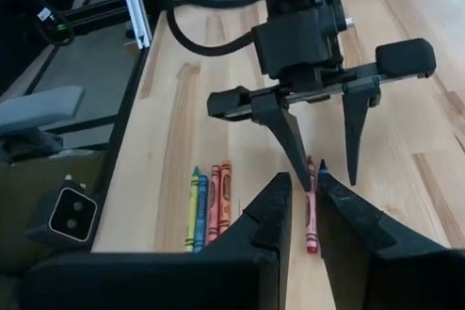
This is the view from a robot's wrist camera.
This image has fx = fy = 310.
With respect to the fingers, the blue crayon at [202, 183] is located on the left.
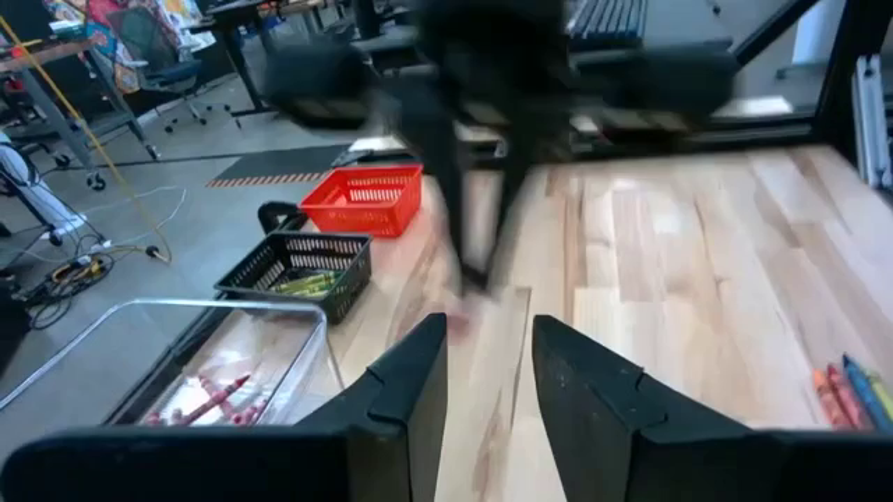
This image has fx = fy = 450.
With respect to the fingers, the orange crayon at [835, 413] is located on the right.
